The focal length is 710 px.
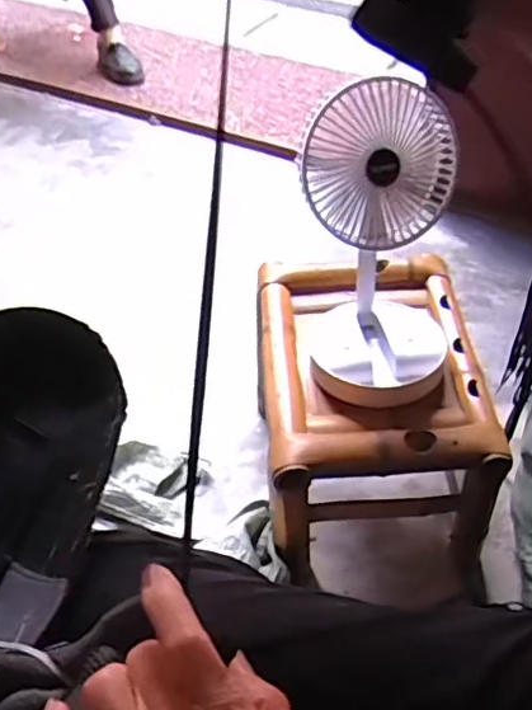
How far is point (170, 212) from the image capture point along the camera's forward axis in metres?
1.801

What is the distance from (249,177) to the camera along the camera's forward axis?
6.395 ft

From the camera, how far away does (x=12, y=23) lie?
8.559ft

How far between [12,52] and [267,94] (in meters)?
0.885

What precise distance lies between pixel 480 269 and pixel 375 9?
1.119 metres

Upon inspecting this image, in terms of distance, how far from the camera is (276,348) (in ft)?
2.962

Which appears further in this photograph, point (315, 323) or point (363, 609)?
point (315, 323)

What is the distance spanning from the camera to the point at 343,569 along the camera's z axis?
0.939 m

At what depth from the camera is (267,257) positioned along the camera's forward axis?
6.836ft

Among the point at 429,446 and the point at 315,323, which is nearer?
the point at 429,446

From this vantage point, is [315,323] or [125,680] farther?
[315,323]

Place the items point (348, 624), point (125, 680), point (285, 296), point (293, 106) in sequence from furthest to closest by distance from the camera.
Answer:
point (293, 106), point (285, 296), point (348, 624), point (125, 680)

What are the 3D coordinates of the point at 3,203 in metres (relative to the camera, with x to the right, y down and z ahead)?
(-0.551, -0.308, 1.654)

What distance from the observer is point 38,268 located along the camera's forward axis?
159.9 centimetres

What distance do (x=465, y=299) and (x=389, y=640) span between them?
43.43 inches

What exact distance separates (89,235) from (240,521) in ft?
3.218

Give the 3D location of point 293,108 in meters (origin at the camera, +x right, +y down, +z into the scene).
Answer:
(0.094, -0.699, 2.188)

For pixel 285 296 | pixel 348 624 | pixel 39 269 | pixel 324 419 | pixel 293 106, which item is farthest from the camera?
pixel 293 106

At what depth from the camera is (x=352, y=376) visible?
33.16 inches

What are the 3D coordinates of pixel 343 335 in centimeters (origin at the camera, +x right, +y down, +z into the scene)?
(10.8, -2.2, 96.7)

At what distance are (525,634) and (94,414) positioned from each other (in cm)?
31.1

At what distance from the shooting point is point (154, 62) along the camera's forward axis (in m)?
2.351

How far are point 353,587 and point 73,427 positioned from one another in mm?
577
